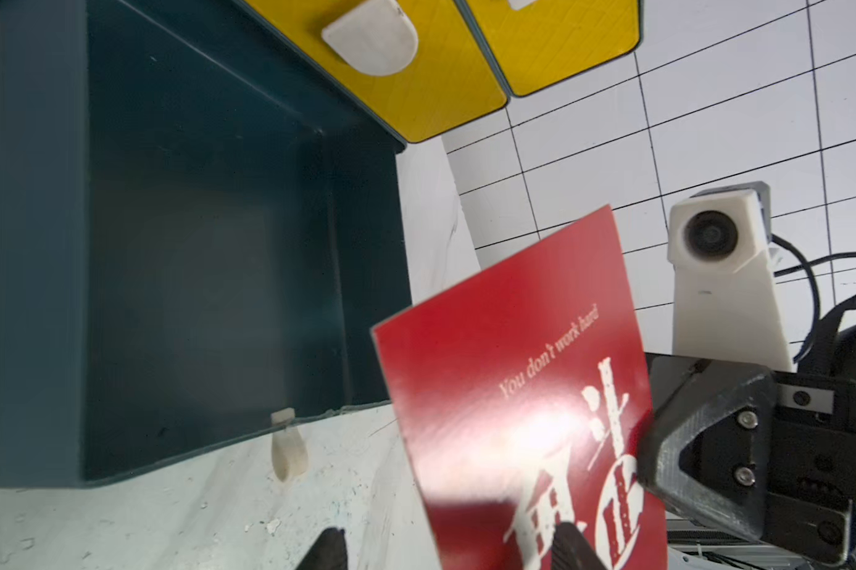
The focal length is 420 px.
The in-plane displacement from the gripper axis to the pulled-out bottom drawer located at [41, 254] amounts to 4.6 inches left and 1.8 inches up.
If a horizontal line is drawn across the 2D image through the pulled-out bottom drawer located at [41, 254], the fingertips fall below it.
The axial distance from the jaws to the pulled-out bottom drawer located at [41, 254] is 2.1 inches.
